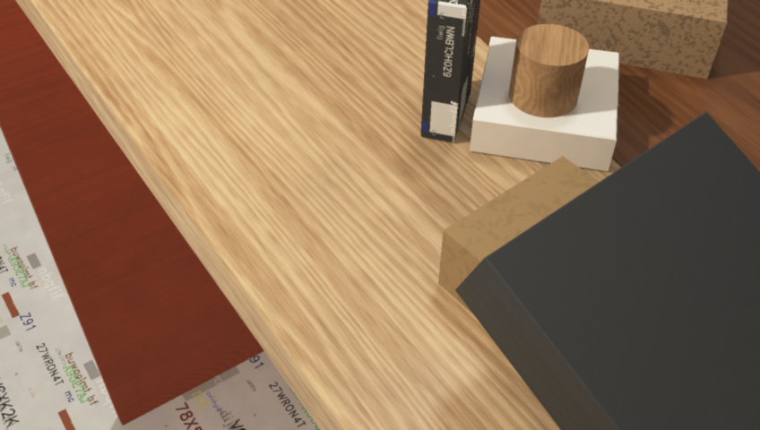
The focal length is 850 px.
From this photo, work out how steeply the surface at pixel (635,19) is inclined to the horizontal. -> 90 deg
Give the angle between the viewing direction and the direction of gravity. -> 44 deg
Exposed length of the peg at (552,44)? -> 1.1 inches
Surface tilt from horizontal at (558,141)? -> 90 deg
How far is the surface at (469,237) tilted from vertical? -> 90 deg
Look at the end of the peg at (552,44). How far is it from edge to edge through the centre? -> 1.2 inches
